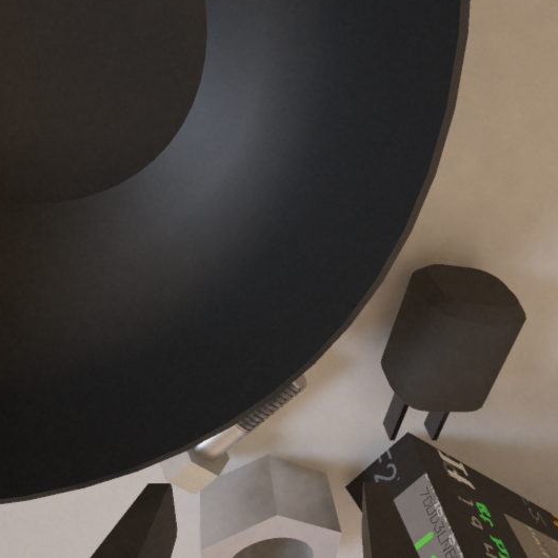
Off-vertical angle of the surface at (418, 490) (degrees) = 0
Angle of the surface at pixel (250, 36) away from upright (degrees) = 54
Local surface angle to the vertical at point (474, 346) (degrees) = 90
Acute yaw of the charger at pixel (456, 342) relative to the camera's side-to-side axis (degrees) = 79
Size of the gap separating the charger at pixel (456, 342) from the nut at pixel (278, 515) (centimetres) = 3
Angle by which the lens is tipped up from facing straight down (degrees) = 32
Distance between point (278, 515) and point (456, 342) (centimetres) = 7
